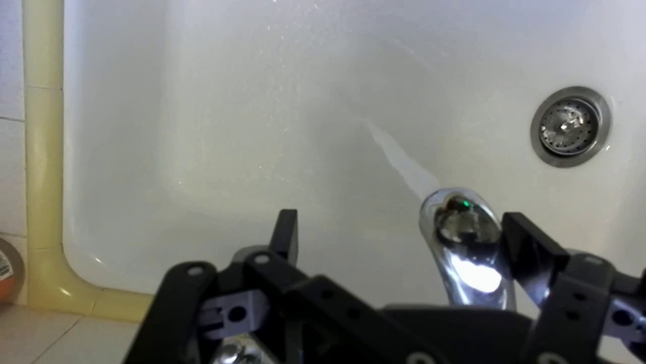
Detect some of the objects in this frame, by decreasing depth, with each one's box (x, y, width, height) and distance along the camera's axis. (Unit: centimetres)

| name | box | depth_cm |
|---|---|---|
| metal sink drain strainer | [530, 86, 81, 81] | 50.7 |
| white sink | [64, 0, 582, 305] | 49.2 |
| orange bottle | [0, 239, 24, 63] | 33.7 |

